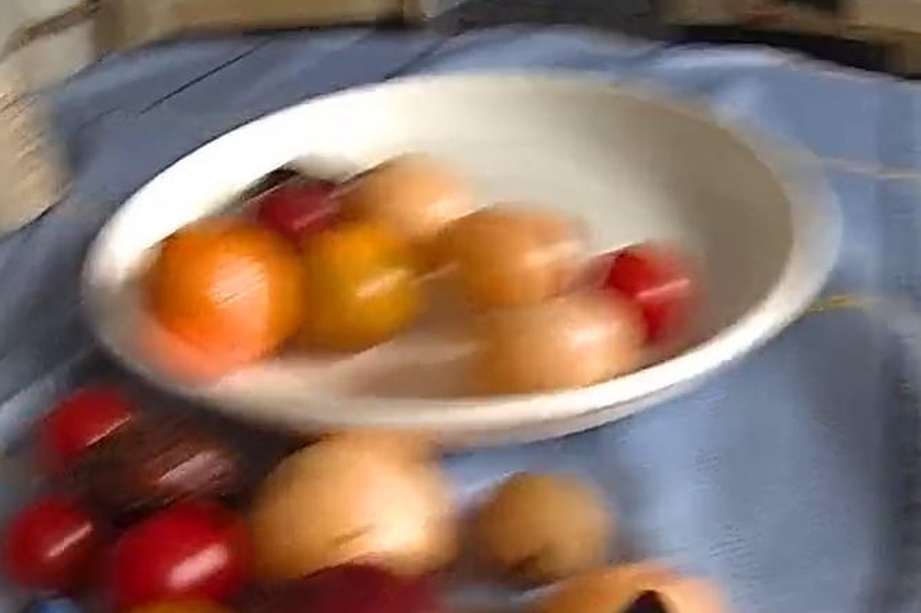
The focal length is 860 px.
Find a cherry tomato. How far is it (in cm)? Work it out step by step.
Location: (187, 552)
Edges: (105, 559), (250, 548)
Size in pixels = √((250 − 105)² + (559 − 548)²) = 145 px
Physical size ≈ 3.4 cm
Depth = focal length × physical size / size in pixels = 860 × 3.4 / 145 = 20.2 cm
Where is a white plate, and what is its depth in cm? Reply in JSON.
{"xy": [635, 163], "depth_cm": 34.4}
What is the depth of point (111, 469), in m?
0.211
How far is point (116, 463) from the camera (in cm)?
21.1
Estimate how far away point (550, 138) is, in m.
0.371
